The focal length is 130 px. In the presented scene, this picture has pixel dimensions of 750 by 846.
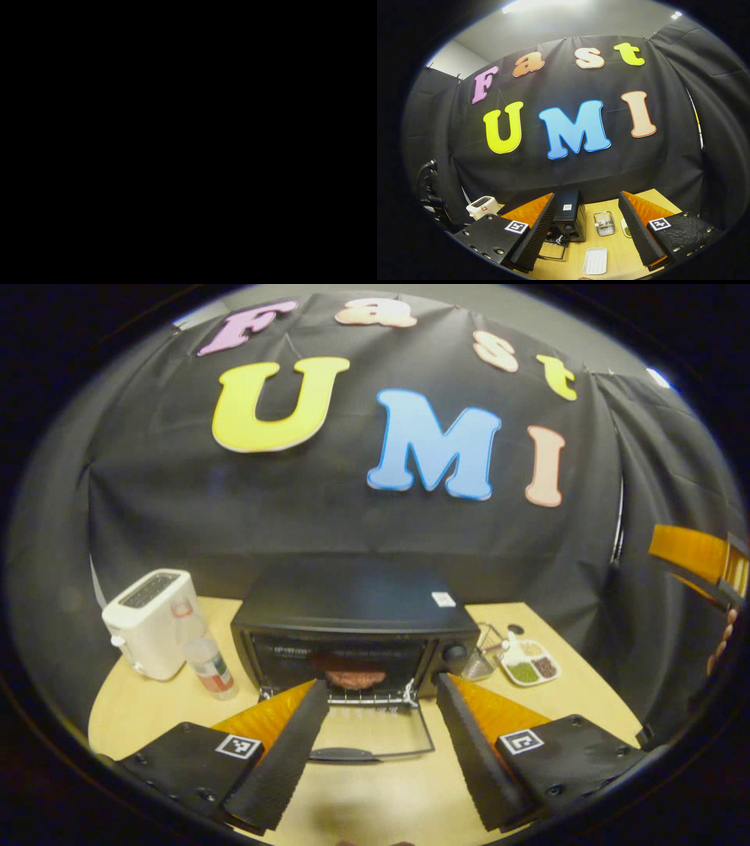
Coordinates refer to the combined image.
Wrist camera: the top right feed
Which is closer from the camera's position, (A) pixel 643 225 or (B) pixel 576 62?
(A) pixel 643 225

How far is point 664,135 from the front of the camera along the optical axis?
555 millimetres

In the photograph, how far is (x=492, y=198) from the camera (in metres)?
0.614

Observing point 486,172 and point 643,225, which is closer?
point 643,225

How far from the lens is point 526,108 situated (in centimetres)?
69.3

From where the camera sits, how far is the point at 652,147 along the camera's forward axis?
57.8cm

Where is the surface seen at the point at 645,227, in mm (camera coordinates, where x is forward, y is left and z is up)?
(53, -55, -74)

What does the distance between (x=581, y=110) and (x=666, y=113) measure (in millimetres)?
529

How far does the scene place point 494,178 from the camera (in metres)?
0.687

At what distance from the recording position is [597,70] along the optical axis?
63.6cm

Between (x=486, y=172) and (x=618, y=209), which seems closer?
(x=618, y=209)

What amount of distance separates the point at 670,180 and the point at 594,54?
107.1 centimetres

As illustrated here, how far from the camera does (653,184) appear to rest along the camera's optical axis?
0.567m

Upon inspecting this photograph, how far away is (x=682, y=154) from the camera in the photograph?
1.625 feet

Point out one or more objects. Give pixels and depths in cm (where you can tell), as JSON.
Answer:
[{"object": "clear container", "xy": [604, 223]}, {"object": "white ridged tray", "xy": [596, 261]}, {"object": "oven", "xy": [569, 219], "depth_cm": 32.2}]

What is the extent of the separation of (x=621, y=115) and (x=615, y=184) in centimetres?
44.6

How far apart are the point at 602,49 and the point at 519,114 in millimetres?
754

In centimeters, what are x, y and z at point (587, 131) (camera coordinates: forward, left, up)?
(65.3, -12.5, 4.9)
